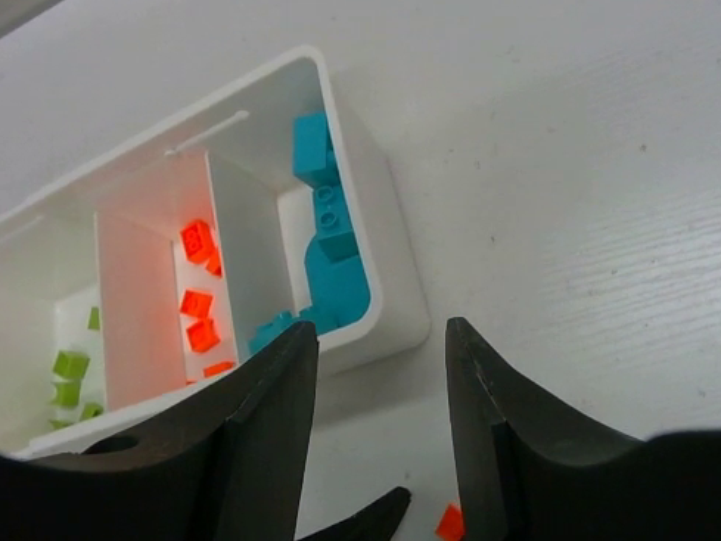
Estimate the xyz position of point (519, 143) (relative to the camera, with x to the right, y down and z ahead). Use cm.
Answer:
(8.7, -6.9, 31.1)

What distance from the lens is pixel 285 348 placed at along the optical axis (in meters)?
0.121

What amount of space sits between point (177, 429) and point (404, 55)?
1.057 feet

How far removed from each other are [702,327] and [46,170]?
49.8 centimetres

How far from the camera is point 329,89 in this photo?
259 millimetres

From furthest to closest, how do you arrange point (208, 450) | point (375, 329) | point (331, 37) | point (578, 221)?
point (331, 37) > point (578, 221) > point (375, 329) > point (208, 450)

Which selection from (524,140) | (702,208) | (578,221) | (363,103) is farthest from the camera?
(363,103)

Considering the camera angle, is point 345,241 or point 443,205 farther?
point 443,205

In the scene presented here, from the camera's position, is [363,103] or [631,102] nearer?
[631,102]

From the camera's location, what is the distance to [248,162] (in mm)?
339

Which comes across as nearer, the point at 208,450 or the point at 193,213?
the point at 208,450

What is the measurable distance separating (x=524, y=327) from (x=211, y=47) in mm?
317

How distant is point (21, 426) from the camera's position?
40.4cm

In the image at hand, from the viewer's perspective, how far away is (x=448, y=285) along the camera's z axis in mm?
312

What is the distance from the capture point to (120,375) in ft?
1.074

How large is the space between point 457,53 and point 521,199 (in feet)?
0.338

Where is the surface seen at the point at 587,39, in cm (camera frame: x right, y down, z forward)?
(12.4, -12.6, 30.6)

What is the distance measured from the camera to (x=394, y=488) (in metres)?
0.302

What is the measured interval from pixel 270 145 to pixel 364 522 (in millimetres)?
203

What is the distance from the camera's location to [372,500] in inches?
12.07

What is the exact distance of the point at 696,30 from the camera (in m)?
0.280

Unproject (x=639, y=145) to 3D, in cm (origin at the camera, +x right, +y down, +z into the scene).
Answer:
(14.0, -6.3, 28.1)

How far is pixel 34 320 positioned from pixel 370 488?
28.6 cm
